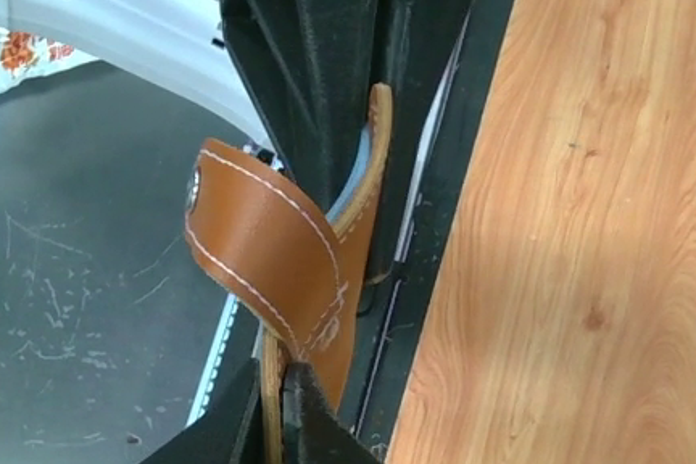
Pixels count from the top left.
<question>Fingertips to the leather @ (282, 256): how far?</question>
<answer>around 0.036m</answer>
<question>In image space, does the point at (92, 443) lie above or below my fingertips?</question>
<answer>below</answer>
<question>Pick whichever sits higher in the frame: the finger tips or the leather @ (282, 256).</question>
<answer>the leather @ (282, 256)</answer>
